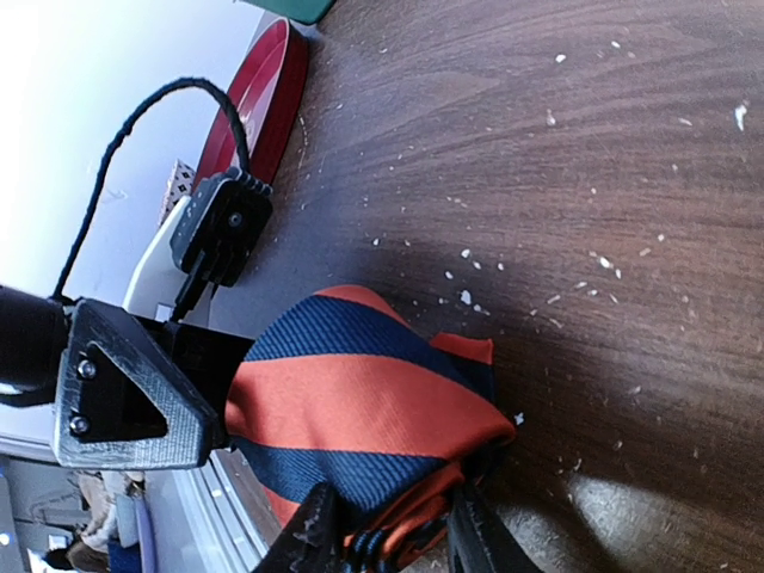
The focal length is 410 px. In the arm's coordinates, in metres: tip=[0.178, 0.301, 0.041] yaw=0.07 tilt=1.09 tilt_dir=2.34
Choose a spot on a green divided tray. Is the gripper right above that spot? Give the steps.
Green divided tray: pixel (303, 14)
Where the gripper would land: (481, 483)
Offset right in the picture ≈ -0.133 m
Offset up in the picture ≈ 0.363 m
Picture right, in the arm's axes = (cos(yaw), sin(yaw)) = (cos(0.07), sin(0.07)) = (0.998, 0.070)
Picture up, in the arm's axes = (-sin(yaw), cos(yaw)) = (-0.070, 0.998)
Move = offset right × picture right + offset up × picture up = -0.133 × (0.998, 0.070) + 0.363 × (-0.070, 0.998) = (-0.158, 0.353) m
Target = tip + move = (0.178, 0.301) + (-0.158, 0.353) = (0.020, 0.654) m
Distance to move = √((-0.158)² + 0.353²) = 0.387 m
Lined up (within 0.02 m)? 0.387 ≥ 0.02, so no
